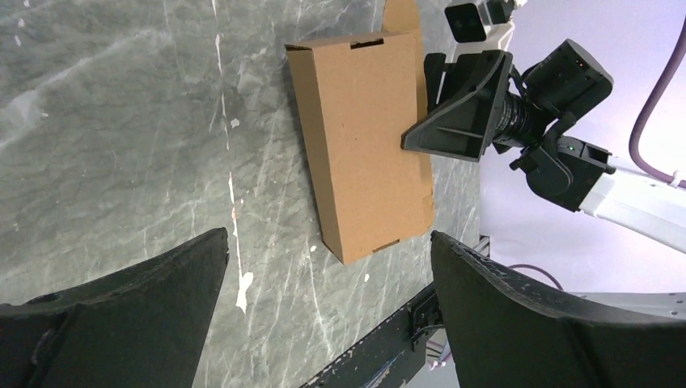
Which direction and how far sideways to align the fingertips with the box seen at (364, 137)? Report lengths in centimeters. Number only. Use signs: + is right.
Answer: 2.3
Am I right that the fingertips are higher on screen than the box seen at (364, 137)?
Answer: no
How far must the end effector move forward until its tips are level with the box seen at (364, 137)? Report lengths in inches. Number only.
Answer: 5.5
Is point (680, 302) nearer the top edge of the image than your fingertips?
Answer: no
